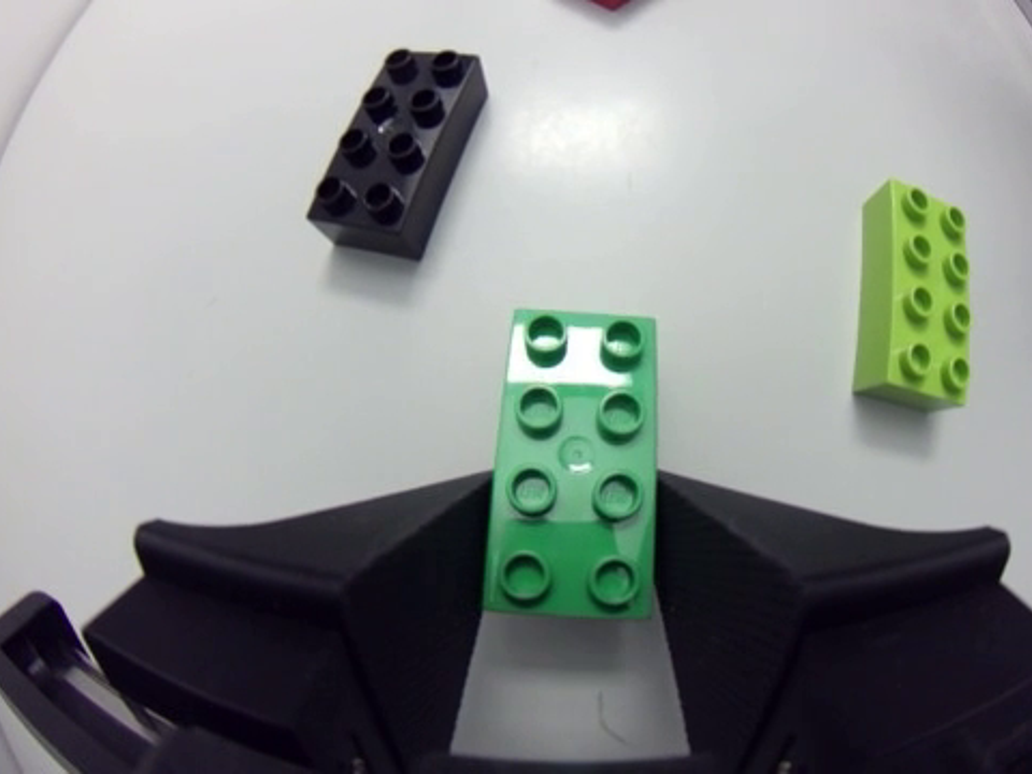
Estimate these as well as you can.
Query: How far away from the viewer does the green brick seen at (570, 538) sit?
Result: 85 mm
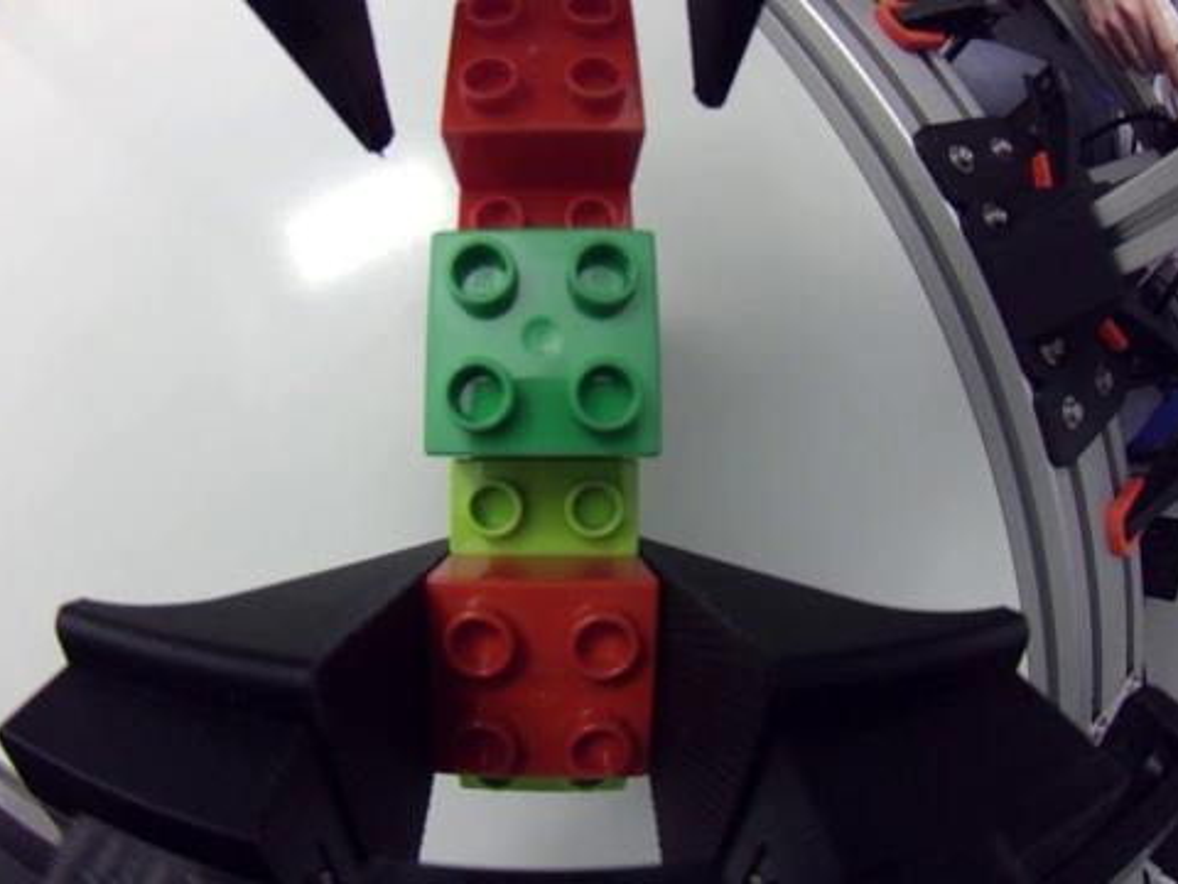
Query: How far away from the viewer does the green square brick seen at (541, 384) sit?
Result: 77 mm
